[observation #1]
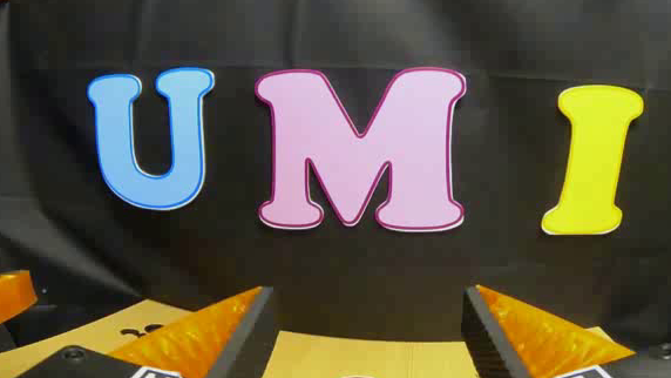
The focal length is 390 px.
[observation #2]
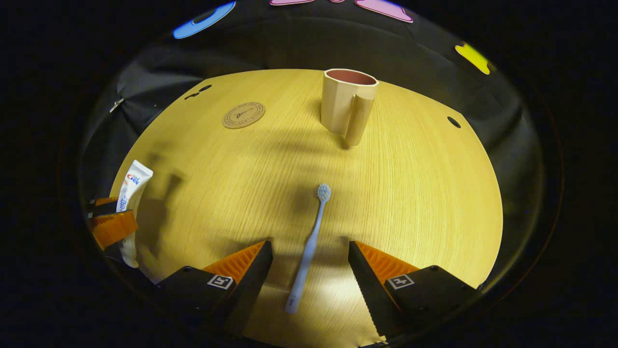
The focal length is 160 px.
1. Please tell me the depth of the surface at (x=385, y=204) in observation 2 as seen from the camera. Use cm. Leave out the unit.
17.2
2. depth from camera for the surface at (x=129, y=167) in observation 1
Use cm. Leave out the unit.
68.4
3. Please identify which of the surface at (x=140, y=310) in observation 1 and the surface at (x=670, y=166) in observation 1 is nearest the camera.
surface at (x=670, y=166) in observation 1
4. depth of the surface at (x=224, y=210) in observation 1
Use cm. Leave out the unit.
68.5
